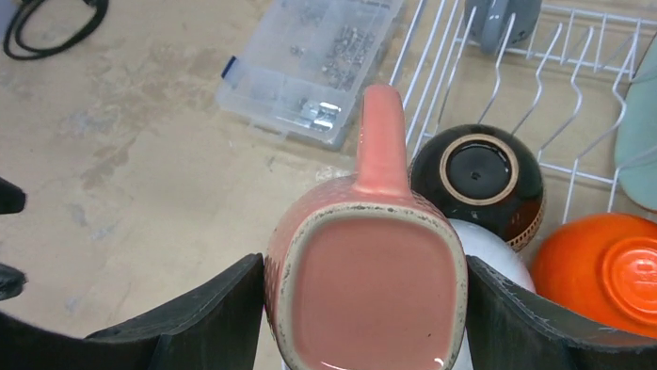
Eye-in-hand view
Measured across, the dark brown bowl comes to 9.6 centimetres.
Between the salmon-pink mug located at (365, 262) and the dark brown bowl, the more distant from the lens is the dark brown bowl.
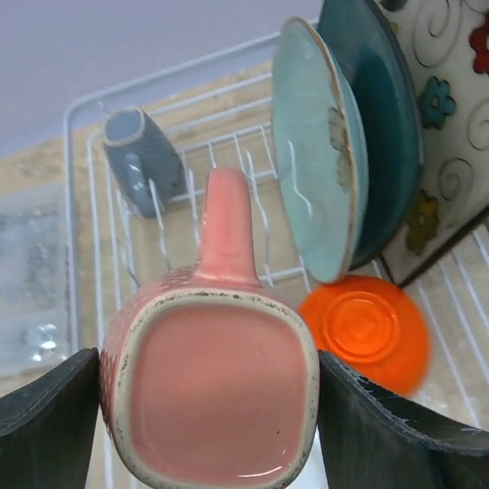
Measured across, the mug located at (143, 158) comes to 6.3 centimetres.
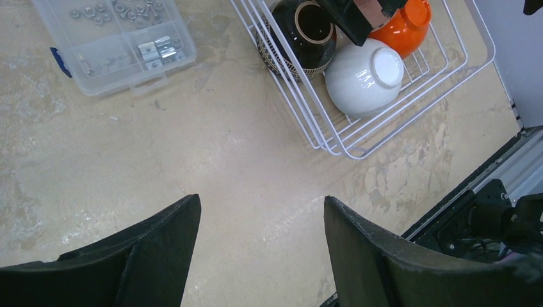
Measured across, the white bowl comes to 10.4 centimetres.
